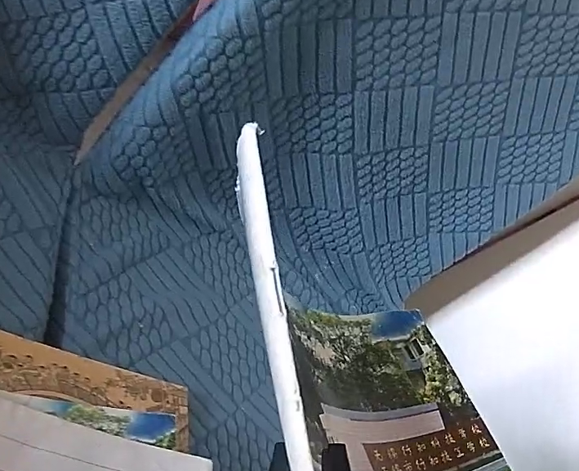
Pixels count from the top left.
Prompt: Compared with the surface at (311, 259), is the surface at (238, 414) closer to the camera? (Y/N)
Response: Y

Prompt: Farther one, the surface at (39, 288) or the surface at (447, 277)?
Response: The surface at (447, 277)

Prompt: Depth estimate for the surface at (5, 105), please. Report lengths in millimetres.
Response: ~398 mm

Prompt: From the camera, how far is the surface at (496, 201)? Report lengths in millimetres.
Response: ~544 mm

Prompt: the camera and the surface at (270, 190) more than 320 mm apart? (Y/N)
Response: Y

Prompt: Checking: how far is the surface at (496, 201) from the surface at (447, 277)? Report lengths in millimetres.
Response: ~206 mm

